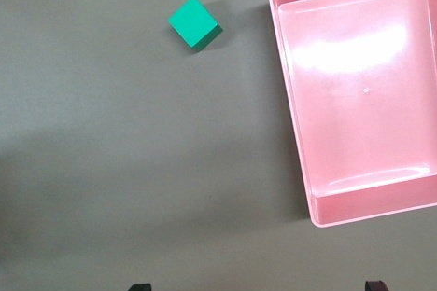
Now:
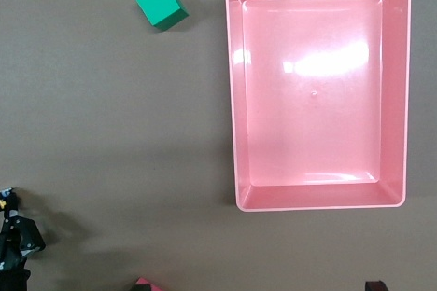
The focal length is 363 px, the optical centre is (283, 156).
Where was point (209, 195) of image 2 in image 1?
[271, 214]
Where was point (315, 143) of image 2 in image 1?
[374, 142]
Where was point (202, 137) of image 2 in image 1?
[255, 155]
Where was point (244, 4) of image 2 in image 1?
[280, 8]
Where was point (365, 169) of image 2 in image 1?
[431, 160]
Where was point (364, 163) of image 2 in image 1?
[429, 154]
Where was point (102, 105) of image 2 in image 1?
[147, 139]
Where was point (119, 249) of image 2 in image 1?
[186, 285]
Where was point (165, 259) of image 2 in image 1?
[235, 288]
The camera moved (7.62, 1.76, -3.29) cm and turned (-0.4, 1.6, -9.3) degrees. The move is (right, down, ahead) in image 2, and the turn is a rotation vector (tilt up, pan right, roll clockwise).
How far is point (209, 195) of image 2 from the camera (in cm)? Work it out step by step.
In image 1: (271, 214)
Lens distortion: small
Corrected for the turn = (271, 214) rotated by (0.4, -1.6, 9.3) degrees = (252, 208)
Parallax in x = 252 - 209 = 43 px
Pixels from centre = 252 - 283 = -31 px
Depth = (focal length * move right - pixels from centre * move ahead) / parallax = (363 * 7.62 - (-31) * (-3.29)) / 43 = (2766.06 - 101.99) / 43 = 2664.07 / 43 = 62.0 cm
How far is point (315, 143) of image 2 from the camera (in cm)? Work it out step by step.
In image 1: (374, 142)
Lens distortion: small
Corrected for the turn = (374, 142) rotated by (0.4, -1.6, 9.3) degrees = (365, 154)
Parallax in x = 365 - 315 = 50 px
Pixels from centre = 365 - 283 = 82 px
Depth = (focal length * move right - pixels from centre * move ahead) / parallax = (363 * 7.62 - 82 * (-3.29)) / 50 = (2766.06 - (-269.78)) / 50 = 3035.84 / 50 = 60.7 cm
